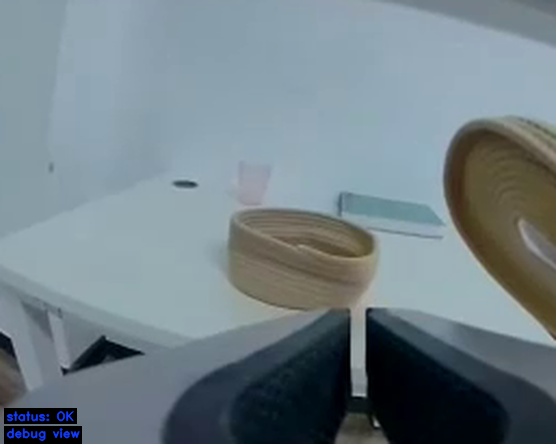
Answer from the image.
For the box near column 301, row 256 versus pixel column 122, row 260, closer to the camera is the box near column 301, row 256.
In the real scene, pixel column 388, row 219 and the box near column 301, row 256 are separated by thirty-nine centimetres, point to point.
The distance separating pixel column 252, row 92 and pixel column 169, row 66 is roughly twenty-five centimetres.
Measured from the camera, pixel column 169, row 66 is eighty-four centimetres away.
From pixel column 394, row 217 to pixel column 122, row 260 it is fifty-five centimetres.
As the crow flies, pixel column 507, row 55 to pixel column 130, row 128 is one hundred nine centimetres.
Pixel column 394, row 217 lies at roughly seventy-three centimetres from the camera.
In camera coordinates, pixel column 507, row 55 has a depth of sixty-five centimetres.
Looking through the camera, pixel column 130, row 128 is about ninety-two centimetres away.
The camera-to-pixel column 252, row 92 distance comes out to eighty-two centimetres.
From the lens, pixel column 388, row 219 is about seventy-two centimetres away.
